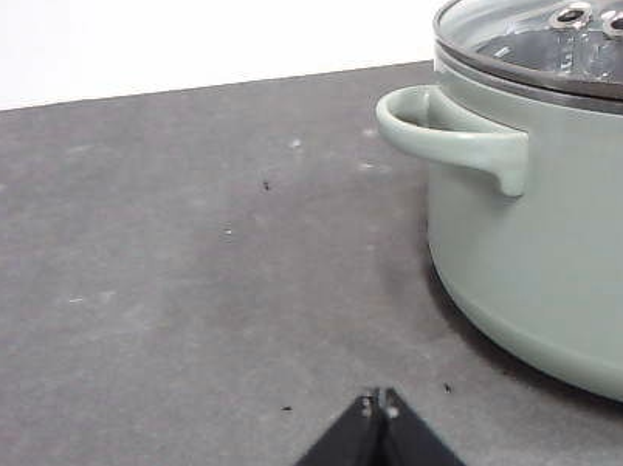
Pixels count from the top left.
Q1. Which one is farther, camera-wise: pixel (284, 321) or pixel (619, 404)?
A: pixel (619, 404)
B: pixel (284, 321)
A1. B

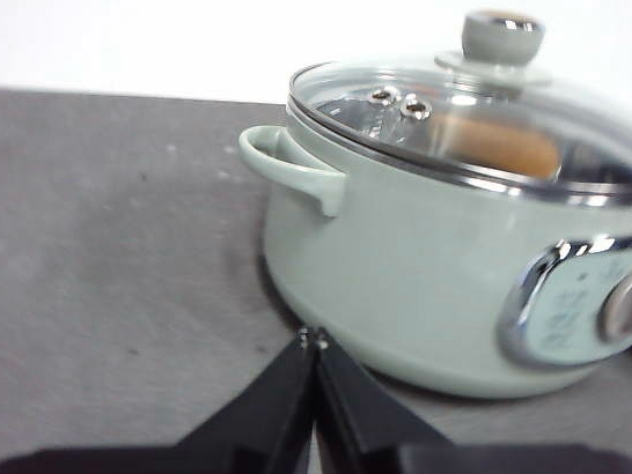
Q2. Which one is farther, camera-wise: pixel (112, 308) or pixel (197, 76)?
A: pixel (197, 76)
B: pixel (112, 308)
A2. A

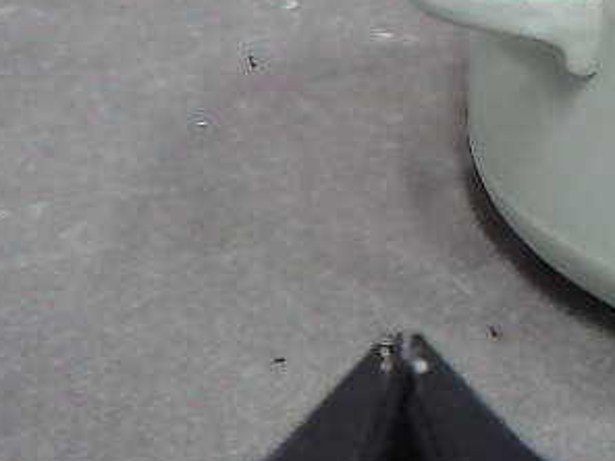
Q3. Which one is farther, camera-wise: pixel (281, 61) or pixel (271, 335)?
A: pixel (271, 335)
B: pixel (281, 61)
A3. B

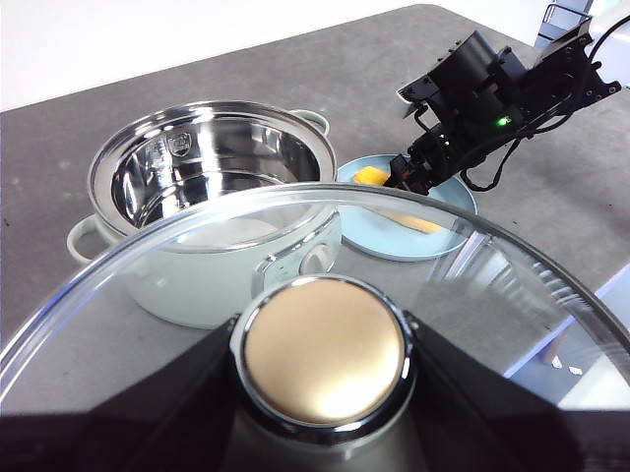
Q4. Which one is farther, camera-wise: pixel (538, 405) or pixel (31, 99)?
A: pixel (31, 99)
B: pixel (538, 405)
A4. A

